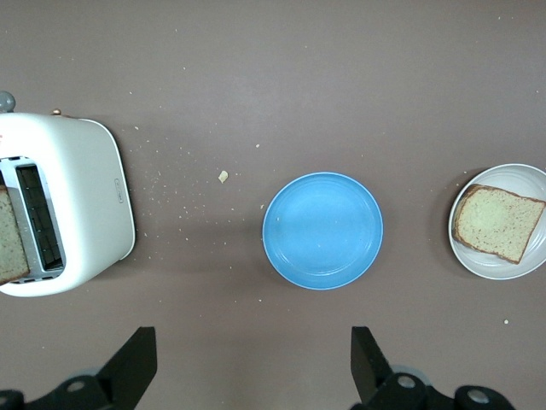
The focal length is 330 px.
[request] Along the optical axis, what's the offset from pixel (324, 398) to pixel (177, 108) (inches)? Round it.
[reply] -4
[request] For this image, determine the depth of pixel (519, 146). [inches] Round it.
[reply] 22
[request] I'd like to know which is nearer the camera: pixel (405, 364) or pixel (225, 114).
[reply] pixel (225, 114)
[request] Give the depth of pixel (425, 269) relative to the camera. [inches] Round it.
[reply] 23
